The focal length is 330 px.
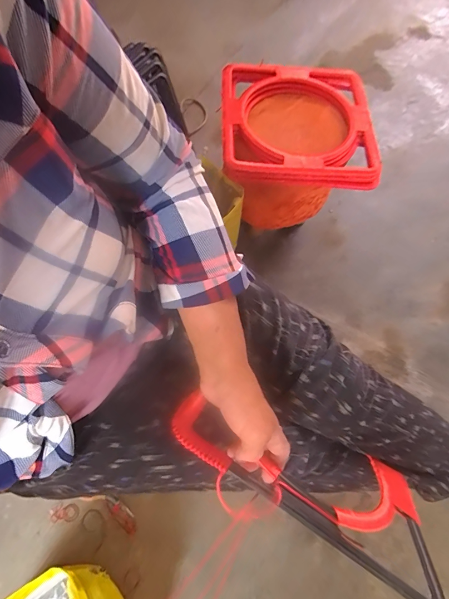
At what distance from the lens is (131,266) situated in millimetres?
327

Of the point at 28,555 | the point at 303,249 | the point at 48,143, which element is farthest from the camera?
the point at 303,249

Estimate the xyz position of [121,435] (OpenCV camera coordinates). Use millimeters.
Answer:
(-108, 142, 338)

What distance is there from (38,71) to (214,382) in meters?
0.280

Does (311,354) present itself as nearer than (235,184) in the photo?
Yes

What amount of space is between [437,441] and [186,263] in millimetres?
473

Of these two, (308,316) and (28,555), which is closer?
(308,316)

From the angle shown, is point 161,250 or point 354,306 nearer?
point 161,250

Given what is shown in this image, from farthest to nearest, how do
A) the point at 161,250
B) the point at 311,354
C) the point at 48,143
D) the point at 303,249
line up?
the point at 303,249, the point at 311,354, the point at 161,250, the point at 48,143

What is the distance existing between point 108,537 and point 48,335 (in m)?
0.551

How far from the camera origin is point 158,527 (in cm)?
63.8

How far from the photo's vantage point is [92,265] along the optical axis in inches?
10.77

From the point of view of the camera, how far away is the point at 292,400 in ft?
1.402

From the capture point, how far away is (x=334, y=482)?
0.496 meters

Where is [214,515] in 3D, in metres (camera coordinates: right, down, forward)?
(-0.020, 0.439, 0.656)

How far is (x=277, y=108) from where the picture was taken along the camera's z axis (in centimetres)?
77.9

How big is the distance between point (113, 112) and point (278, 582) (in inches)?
29.64

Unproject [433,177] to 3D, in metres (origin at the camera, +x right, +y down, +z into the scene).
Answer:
(0.662, -0.386, 1.048)

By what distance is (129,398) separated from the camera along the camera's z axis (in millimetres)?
345

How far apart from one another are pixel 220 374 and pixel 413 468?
38.0 cm

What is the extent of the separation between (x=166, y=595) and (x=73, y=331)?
1.969ft

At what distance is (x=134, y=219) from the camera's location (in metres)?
0.368

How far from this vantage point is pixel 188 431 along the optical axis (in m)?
0.339
